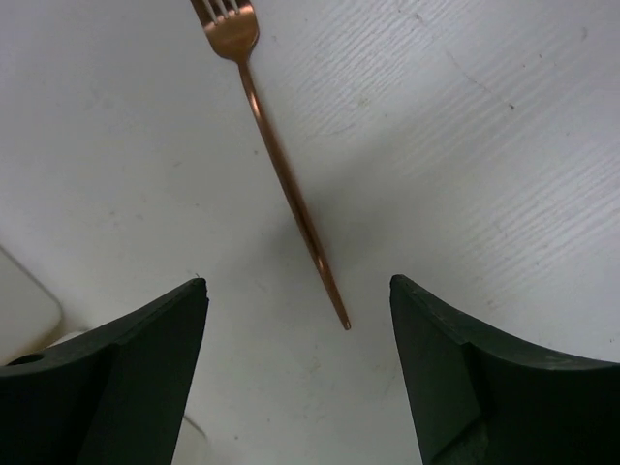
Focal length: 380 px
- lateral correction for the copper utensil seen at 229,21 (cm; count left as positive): 3.3
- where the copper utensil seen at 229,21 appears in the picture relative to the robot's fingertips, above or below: above
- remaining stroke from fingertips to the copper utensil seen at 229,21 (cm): 11.1
